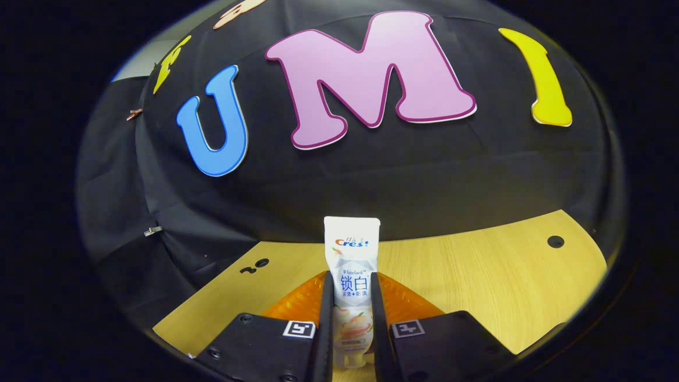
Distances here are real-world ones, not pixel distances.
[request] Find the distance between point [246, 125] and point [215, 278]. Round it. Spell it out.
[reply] Twenty-five inches.
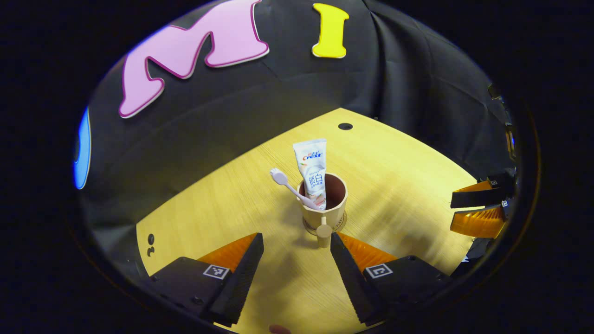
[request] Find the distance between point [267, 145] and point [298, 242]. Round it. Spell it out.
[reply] Fourteen inches.
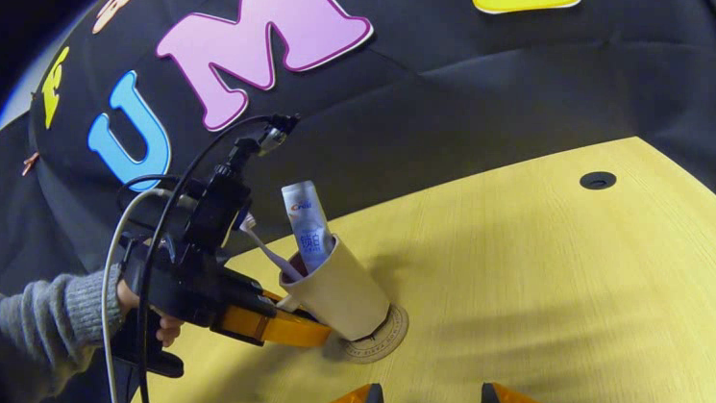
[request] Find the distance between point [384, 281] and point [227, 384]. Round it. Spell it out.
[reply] Eleven inches.
